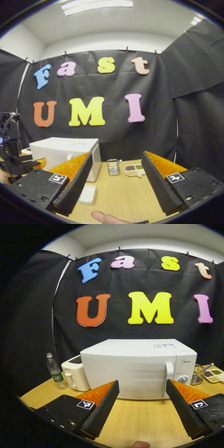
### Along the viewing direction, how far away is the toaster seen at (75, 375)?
About 0.381 metres

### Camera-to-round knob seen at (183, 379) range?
About 0.224 metres

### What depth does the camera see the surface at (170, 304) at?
About 0.615 metres

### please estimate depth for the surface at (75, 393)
About 0.386 metres

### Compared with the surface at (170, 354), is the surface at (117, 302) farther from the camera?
Yes

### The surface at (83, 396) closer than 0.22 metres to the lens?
Yes

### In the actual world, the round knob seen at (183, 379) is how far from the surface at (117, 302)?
About 0.692 metres

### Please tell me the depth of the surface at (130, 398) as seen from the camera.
About 0.309 metres

